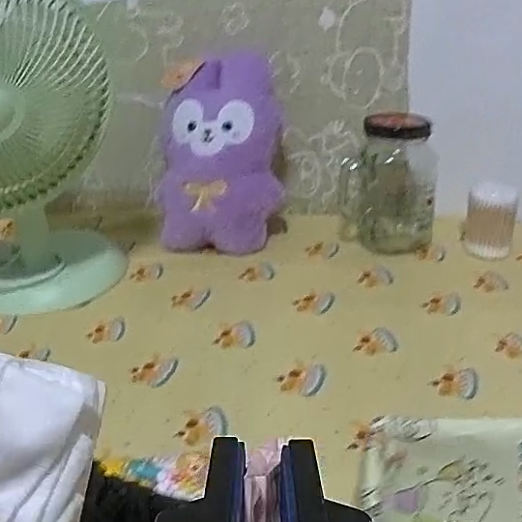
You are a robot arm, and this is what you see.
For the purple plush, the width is twelve centimetres.
